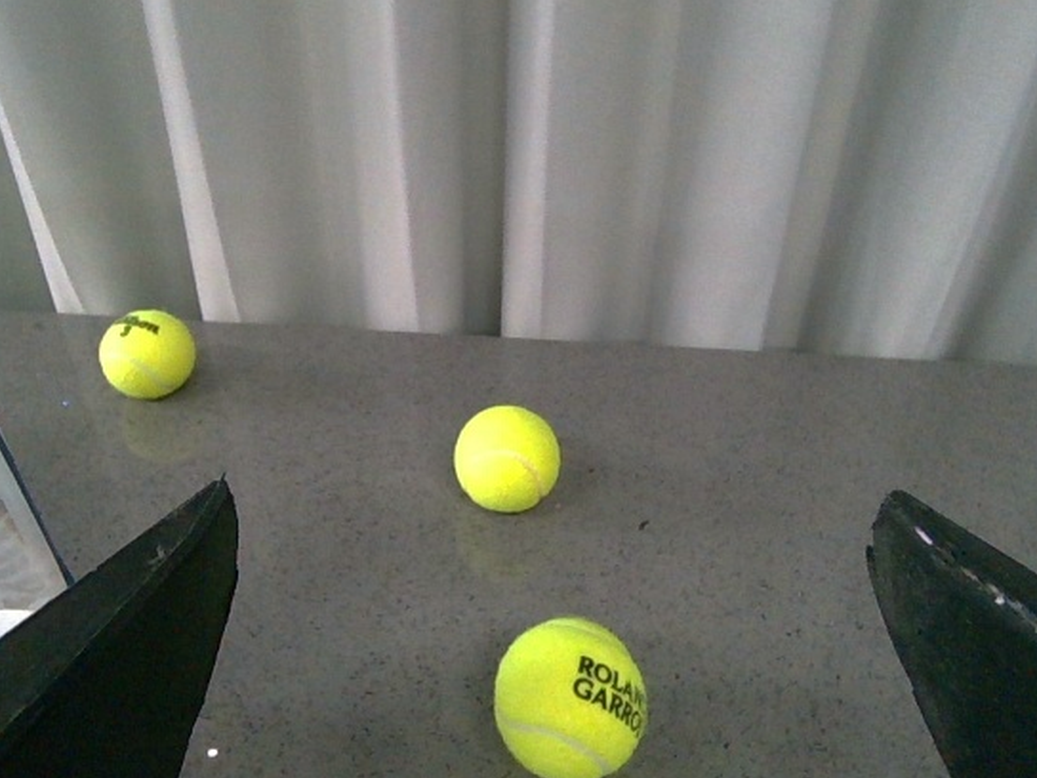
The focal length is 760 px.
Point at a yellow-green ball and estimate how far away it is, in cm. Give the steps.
Position in the image: (569, 681)
Edge pixels: (501, 735), (636, 668)
Apparent span = sqrt((636 - 501)**2 + (735 - 668)**2) = 151 px
Physical span ~ 6.5 cm
Depth = focal length * physical span / apparent span = 760 * 6.5 / 151 = 32.7 cm
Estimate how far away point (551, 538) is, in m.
0.475
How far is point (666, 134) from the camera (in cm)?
60.6
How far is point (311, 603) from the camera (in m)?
0.428
